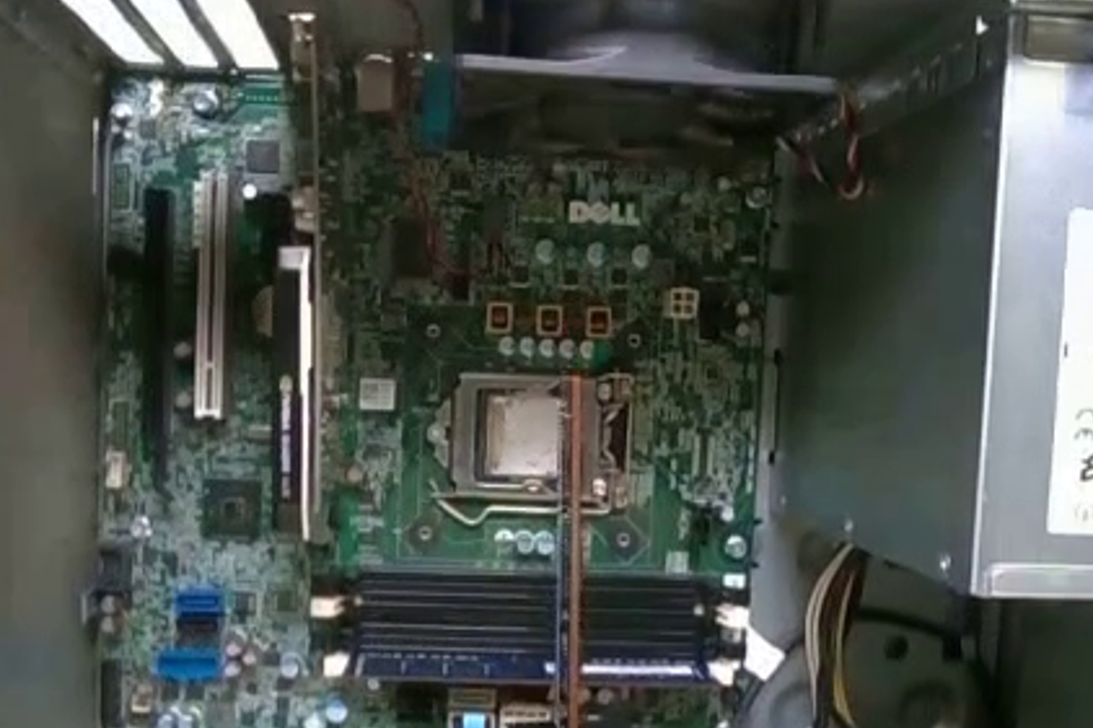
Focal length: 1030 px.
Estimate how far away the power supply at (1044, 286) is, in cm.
24.7
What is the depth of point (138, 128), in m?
0.367
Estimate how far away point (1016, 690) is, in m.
0.395
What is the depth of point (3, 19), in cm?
28.7
